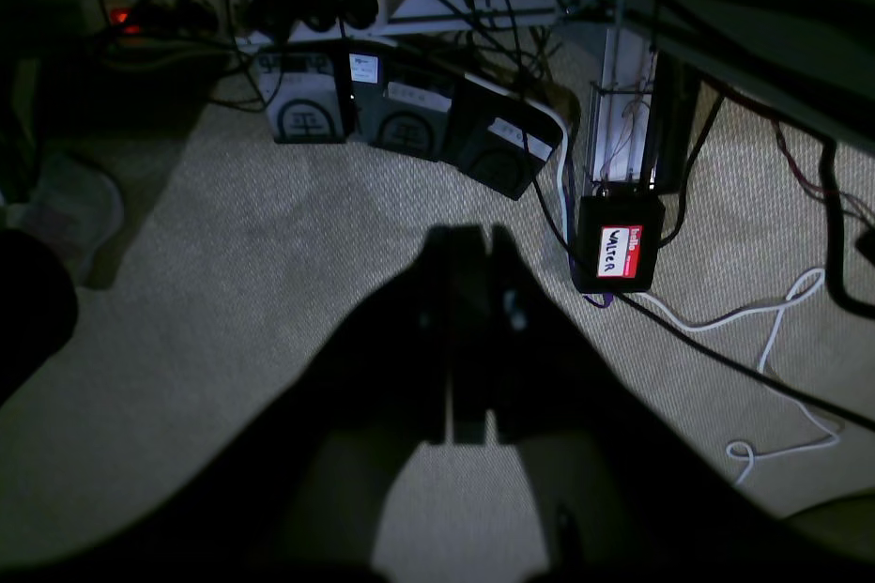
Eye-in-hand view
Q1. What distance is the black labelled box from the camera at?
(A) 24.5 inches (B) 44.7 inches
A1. A

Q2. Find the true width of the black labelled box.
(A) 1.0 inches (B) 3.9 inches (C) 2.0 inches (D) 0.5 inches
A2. B

